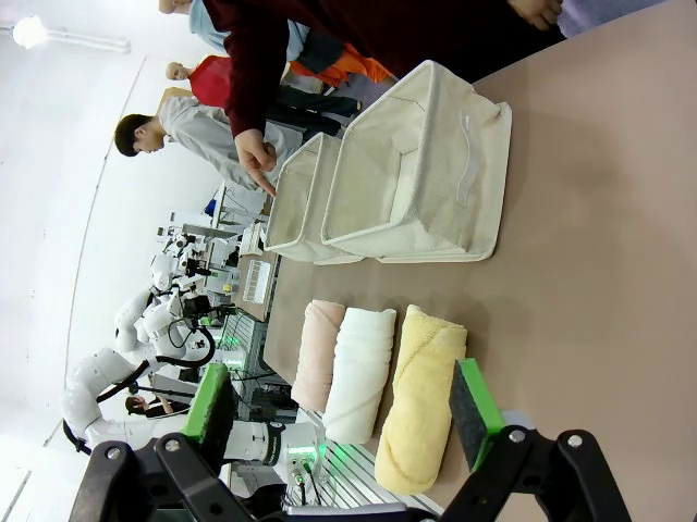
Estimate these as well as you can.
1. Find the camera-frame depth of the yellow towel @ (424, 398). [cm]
42.5 centimeters
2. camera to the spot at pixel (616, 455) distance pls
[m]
0.256 meters
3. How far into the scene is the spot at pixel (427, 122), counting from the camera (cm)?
41.1 centimeters
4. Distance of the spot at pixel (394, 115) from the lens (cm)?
60.5 centimeters
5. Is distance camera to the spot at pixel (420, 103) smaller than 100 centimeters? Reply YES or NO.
YES
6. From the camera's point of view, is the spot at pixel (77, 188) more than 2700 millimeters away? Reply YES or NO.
YES
